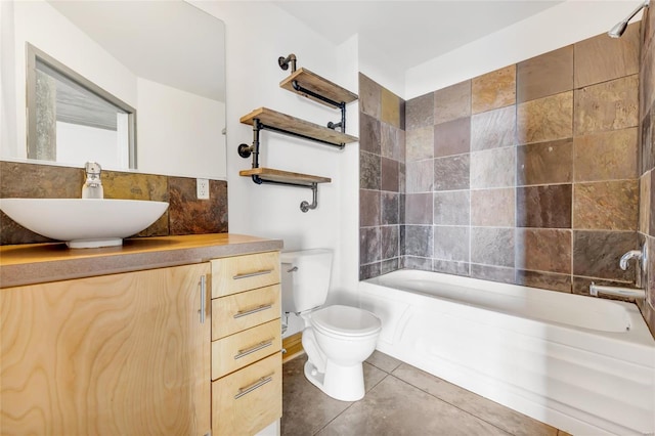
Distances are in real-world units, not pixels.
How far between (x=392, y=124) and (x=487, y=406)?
7.09ft

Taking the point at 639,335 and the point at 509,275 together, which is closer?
the point at 639,335

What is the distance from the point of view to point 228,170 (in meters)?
1.53

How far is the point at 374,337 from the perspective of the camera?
1.38 meters

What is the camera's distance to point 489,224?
6.93ft

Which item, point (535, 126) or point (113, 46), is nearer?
point (113, 46)

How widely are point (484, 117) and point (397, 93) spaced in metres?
0.80

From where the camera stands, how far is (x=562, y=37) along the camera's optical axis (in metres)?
1.80

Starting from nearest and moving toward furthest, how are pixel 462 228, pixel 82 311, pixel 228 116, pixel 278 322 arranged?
1. pixel 82 311
2. pixel 278 322
3. pixel 228 116
4. pixel 462 228

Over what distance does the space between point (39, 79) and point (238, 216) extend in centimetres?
97

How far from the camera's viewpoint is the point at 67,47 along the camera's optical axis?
1081 mm

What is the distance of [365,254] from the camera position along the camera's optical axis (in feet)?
7.04

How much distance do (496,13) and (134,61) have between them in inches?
91.8

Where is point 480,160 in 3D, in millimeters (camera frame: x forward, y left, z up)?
(2156, -1256, 475)

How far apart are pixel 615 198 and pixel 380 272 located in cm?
159

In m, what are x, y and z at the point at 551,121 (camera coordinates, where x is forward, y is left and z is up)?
(1.84, -1.57, 0.68)

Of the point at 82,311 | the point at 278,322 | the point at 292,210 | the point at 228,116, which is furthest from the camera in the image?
the point at 292,210

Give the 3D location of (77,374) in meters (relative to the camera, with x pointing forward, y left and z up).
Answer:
(0.67, 0.64, -0.40)

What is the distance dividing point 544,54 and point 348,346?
2.38 m

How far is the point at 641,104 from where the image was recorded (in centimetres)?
148

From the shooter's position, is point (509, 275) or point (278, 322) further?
point (509, 275)

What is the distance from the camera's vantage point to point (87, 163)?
1.04m

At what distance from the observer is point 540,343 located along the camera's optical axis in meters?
1.31
